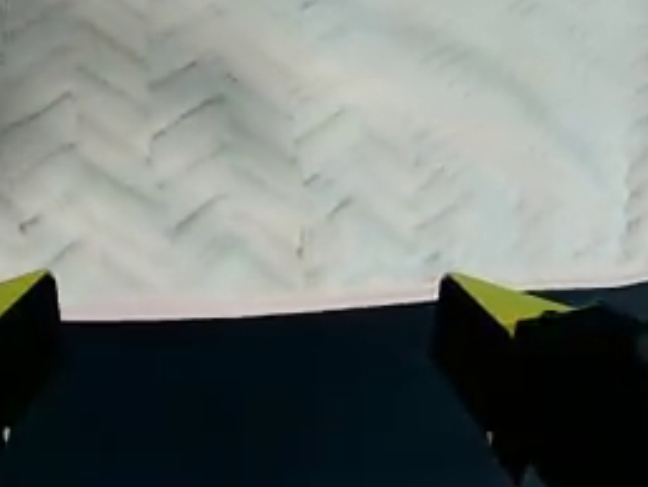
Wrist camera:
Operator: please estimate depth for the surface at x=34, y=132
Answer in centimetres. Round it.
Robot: 16
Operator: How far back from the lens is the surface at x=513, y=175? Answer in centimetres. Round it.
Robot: 23
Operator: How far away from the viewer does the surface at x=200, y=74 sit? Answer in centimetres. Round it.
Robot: 18
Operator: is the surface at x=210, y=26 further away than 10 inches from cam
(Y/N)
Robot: N
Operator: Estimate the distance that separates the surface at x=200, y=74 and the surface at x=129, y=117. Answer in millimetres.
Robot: 29
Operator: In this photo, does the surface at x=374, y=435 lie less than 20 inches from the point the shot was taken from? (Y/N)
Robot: Y
